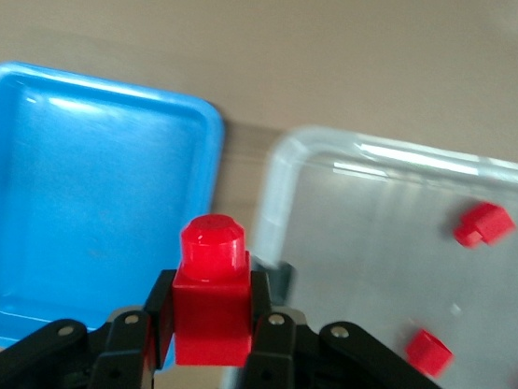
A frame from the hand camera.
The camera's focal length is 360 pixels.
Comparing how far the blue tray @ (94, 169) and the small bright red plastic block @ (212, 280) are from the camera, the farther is the blue tray.
